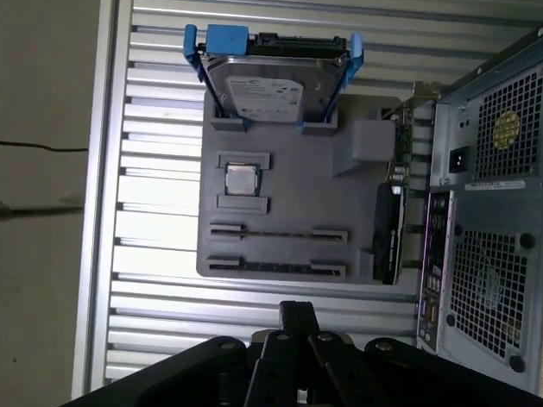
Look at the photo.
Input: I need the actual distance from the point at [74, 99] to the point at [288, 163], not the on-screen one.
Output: around 110.3 cm
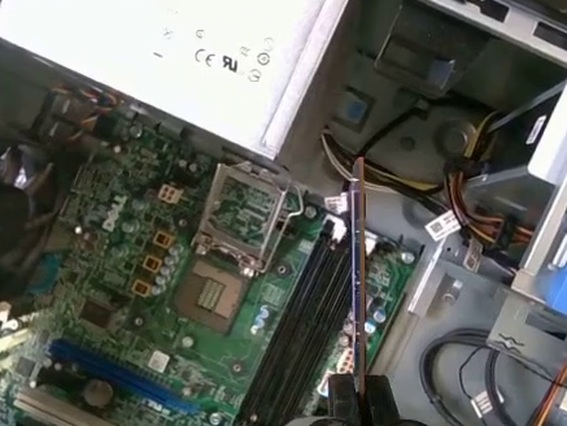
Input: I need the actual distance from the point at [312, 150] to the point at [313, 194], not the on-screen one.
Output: around 3.7 cm
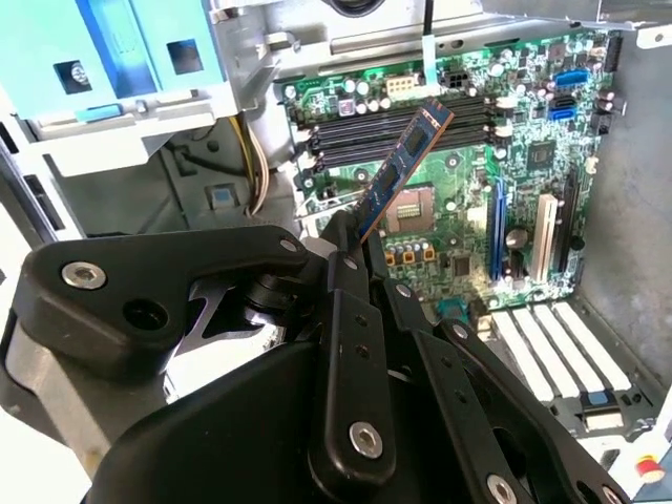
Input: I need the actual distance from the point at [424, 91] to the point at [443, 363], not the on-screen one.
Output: around 25.7 cm
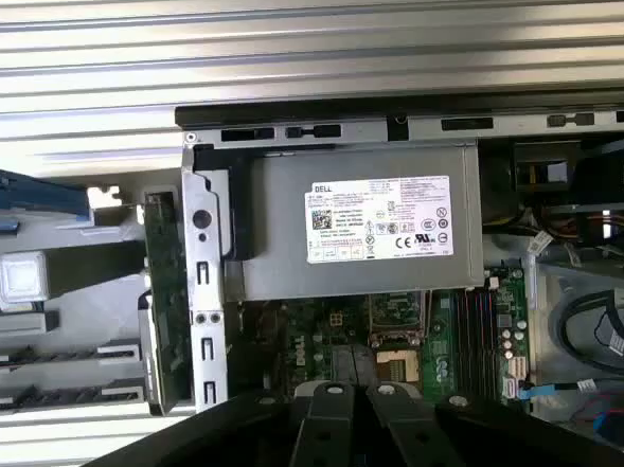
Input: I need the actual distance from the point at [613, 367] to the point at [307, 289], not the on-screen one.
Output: around 32.0 cm
